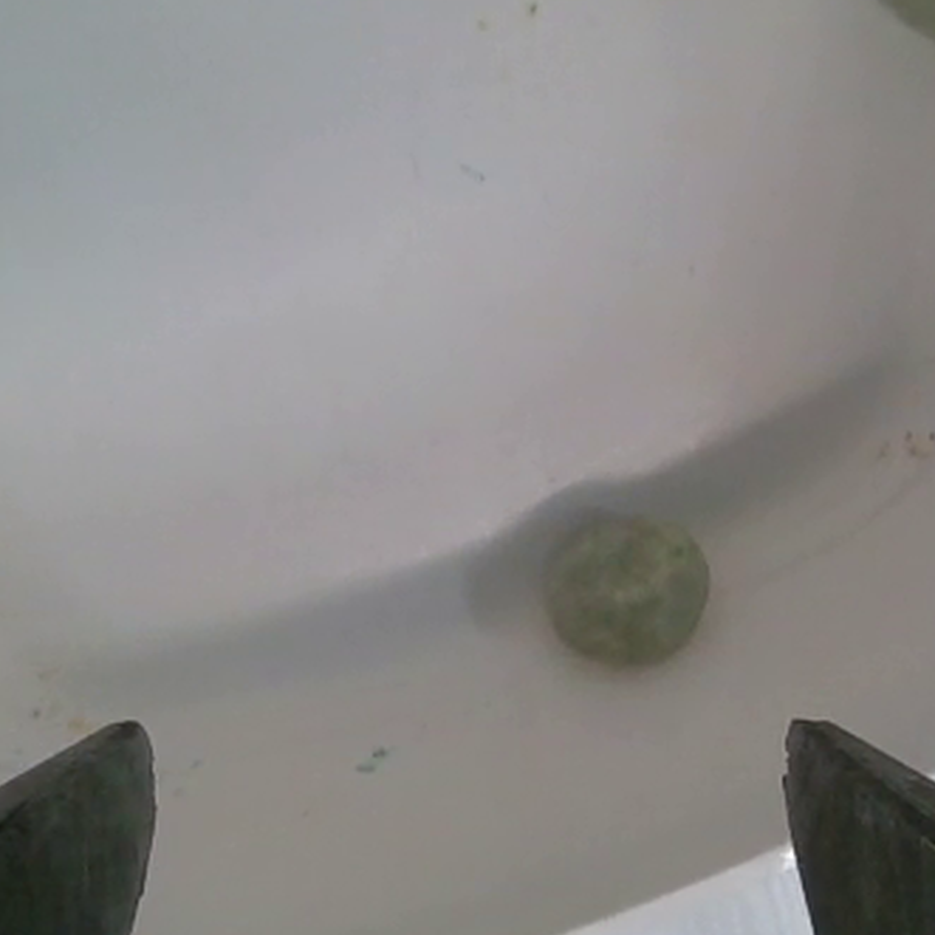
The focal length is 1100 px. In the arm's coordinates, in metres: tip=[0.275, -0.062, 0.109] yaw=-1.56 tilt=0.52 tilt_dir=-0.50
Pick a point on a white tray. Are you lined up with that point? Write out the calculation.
White tray: pixel (278, 272)
Going straight down, the gripper lands at: (348, 519)
Error right in the image ≈ -0.010 m
Error up in the image ≈ 0.052 m
Image right, in the arm's axes = (cos(yaw), sin(yaw)) = (cos(-1.56), sin(-1.56)) = (0.011, -1.000)
Image up, in the arm's axes = (-sin(yaw), cos(yaw)) = (1.000, 0.011)
Move = error right × image right + error up × image up = -0.010 × (0.011, -1.000) + 0.052 × (1.000, 0.011) = (0.052, 0.011) m
Goal = tip + move = (0.275, -0.062) + (0.052, 0.011) = (0.327, -0.051) m
Distance to move = √(0.052² + 0.011²) = 0.053 m
Lined up (within 0.02 m)? 0.053 ≥ 0.02, so no
